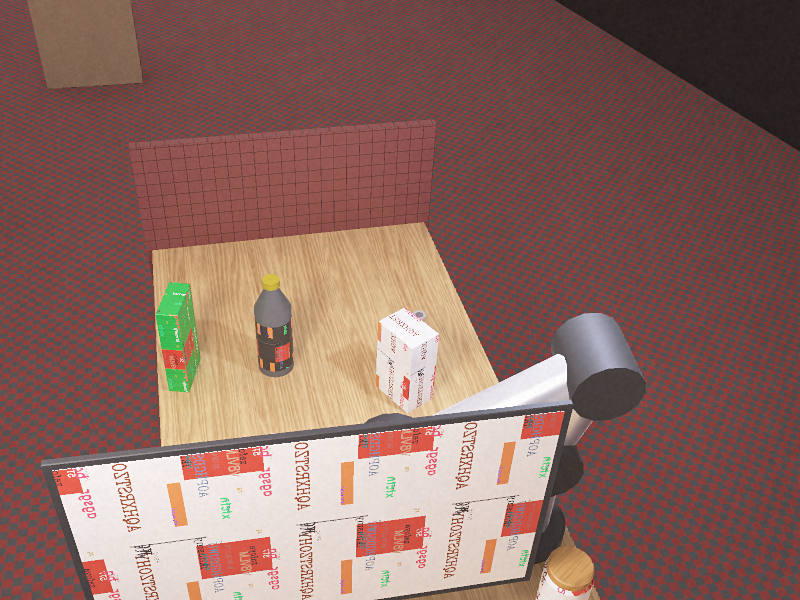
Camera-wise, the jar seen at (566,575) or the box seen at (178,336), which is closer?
the jar

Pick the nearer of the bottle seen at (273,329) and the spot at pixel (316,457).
the spot at pixel (316,457)

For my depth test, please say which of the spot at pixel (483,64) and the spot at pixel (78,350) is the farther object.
the spot at pixel (483,64)

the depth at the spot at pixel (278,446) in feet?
~2.9 feet

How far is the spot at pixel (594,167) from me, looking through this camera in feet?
~12.4 feet

